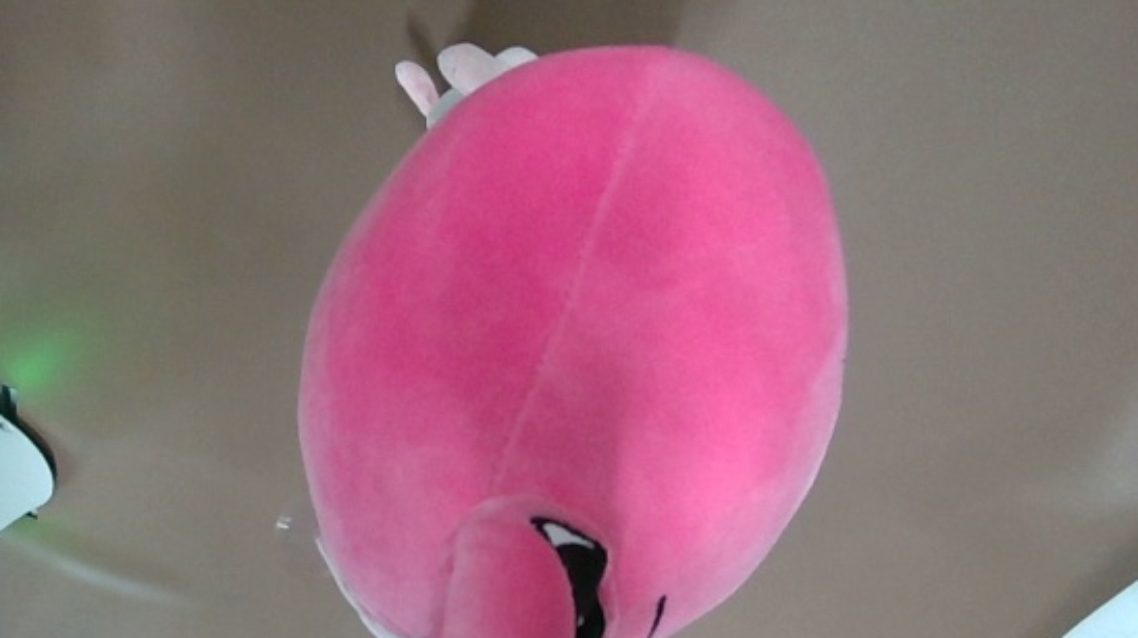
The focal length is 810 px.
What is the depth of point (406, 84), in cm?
48.9
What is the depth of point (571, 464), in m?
0.171
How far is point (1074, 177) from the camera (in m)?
0.471
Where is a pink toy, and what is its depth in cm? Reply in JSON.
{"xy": [571, 377], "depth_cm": 17.6}
